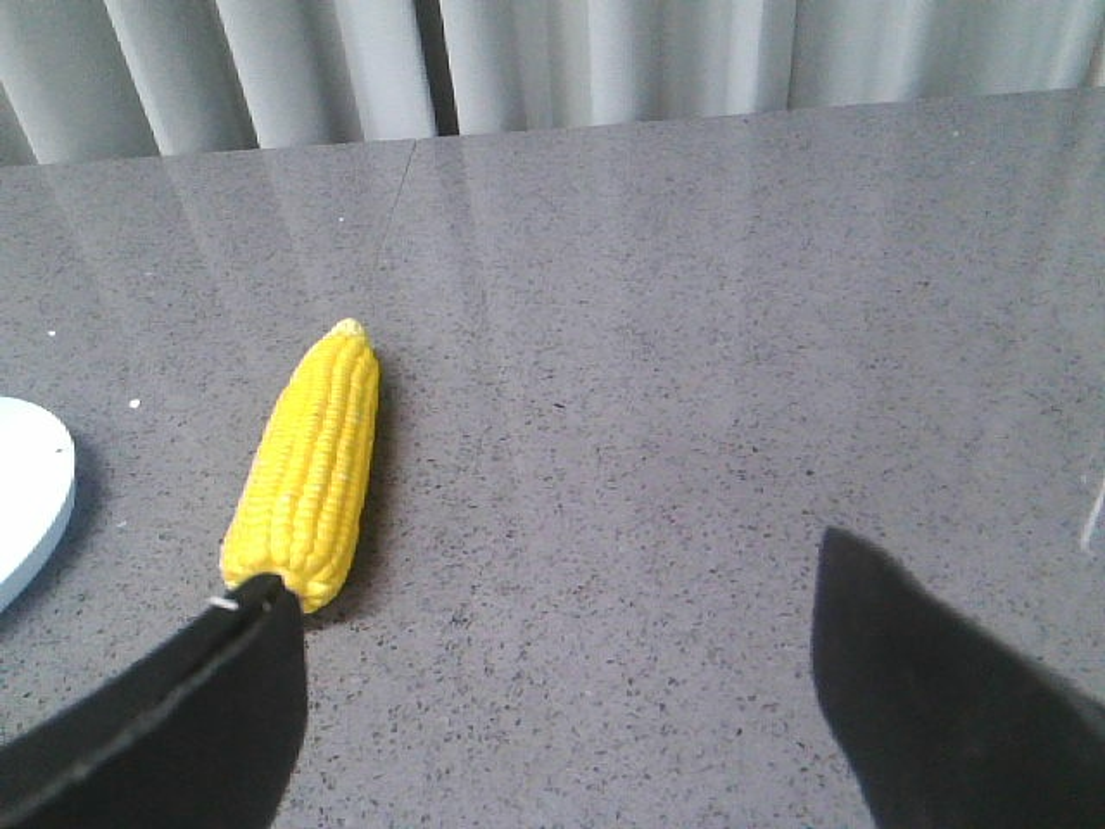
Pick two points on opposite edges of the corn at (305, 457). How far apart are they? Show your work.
True span ~ 4.6 cm
Edges: (262, 443), (367, 478)
Span in pixels = sqrt((367 - 262)**2 + (478 - 443)**2) = 111 px
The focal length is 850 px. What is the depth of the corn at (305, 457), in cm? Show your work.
Depth = focal length * true span / span in pixels = 850 * 4.6 / 111 = 35.2 cm
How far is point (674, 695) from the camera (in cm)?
30.9
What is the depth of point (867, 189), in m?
0.588
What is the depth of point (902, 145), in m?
0.635
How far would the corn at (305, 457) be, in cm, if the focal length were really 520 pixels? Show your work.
Depth = focal length * true span / span in pixels = 520 * 4.6 / 111 = 21.5 cm
